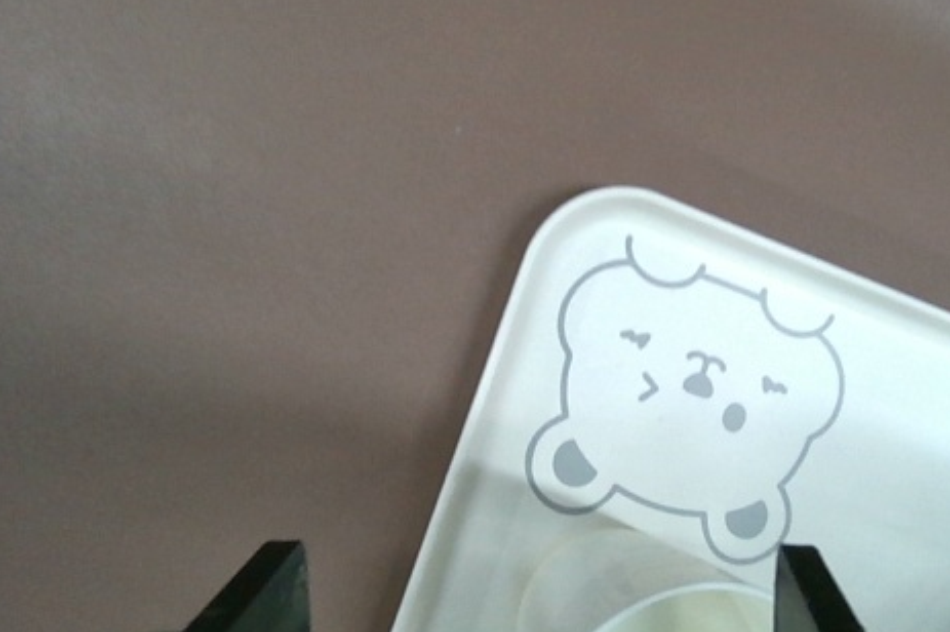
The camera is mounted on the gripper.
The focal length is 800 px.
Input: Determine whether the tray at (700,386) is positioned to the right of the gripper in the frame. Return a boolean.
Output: True
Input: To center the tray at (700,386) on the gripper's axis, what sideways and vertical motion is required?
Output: Right: 1.8 in and up: 0.8 in
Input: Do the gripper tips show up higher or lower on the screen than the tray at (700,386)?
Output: Lower
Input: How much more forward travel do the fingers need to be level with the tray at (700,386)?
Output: 3.8 in
